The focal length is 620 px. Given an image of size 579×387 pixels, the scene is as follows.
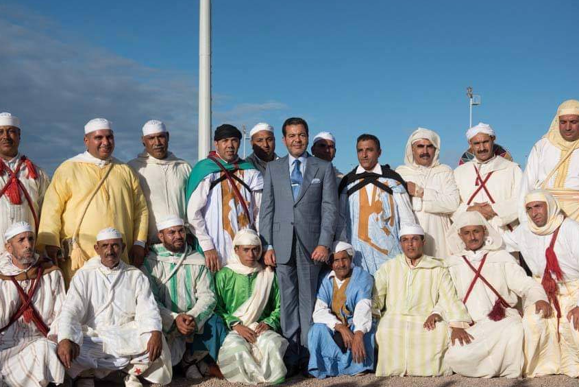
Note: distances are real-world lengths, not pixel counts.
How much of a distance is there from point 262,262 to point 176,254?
0.78m

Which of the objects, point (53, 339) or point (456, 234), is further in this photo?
point (456, 234)

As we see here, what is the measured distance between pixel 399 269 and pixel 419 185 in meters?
0.97

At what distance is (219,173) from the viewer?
18.9 feet

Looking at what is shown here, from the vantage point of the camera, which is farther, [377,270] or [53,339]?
[377,270]

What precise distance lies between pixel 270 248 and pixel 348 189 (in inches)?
39.8

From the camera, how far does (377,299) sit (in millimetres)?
5495

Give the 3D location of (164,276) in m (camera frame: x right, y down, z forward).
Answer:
(-1.10, 0.73, 5.37)

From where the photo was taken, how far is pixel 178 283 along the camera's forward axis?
5.35m

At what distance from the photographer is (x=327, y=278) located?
5563mm

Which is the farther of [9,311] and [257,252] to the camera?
[257,252]

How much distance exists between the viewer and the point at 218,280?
5.43 metres

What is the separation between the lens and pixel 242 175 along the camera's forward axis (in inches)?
230

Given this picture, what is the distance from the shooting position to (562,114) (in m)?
5.75

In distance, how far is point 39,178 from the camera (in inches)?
212

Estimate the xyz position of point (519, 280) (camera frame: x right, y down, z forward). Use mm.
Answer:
(1963, 749, 5322)

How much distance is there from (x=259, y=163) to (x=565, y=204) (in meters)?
2.90

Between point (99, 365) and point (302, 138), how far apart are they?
255 cm

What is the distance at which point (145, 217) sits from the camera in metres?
5.57

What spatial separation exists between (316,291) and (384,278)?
2.04ft

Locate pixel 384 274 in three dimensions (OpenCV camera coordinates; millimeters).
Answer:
(846, 721, 5529)
